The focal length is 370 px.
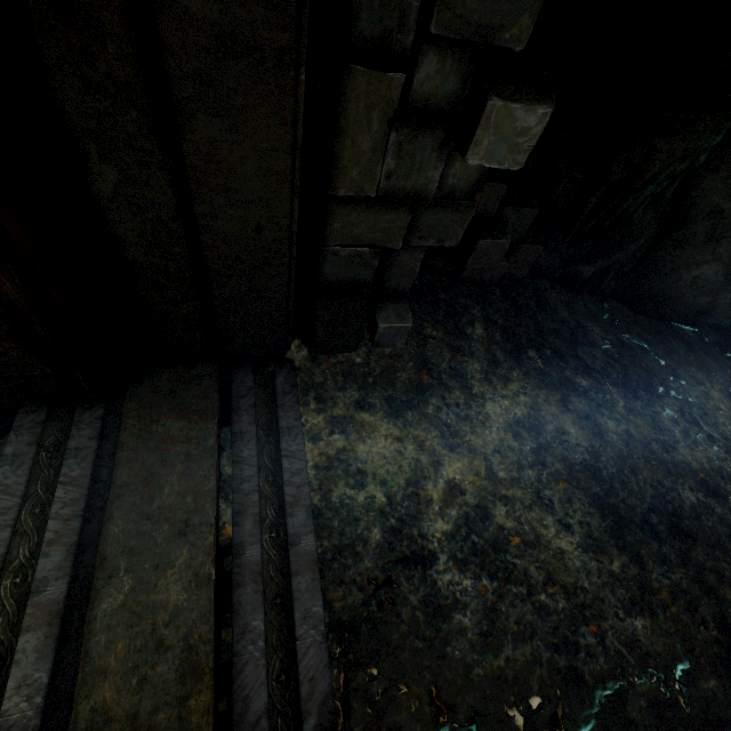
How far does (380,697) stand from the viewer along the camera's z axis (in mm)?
1938

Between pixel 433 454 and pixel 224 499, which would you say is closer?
pixel 224 499

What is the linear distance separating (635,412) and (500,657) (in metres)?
2.67

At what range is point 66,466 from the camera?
87.7 inches

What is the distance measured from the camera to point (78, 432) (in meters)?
2.35

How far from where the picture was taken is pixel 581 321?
4371 mm

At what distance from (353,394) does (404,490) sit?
33.0 inches

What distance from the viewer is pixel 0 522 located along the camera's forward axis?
6.59ft

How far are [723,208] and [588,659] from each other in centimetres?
458

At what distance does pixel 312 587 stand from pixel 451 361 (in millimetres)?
2125

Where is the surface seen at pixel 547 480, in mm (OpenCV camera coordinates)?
(1437, 905, 2883)

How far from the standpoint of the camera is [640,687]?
2.19 metres

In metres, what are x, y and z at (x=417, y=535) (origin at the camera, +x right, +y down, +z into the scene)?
(0.35, 1.14, 2.45)

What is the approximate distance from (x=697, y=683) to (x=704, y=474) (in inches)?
68.4

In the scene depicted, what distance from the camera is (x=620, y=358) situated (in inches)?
161

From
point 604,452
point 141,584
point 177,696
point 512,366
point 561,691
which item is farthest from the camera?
point 512,366

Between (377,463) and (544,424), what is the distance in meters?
1.59

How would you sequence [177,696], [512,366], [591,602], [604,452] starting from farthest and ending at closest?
[512,366] > [604,452] > [591,602] > [177,696]

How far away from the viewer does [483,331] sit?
366cm

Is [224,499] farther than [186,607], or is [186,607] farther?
[224,499]

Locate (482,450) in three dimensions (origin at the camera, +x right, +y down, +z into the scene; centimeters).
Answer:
(94, 68, 293)

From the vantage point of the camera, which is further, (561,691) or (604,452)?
(604,452)

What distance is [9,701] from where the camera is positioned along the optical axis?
1.65 metres
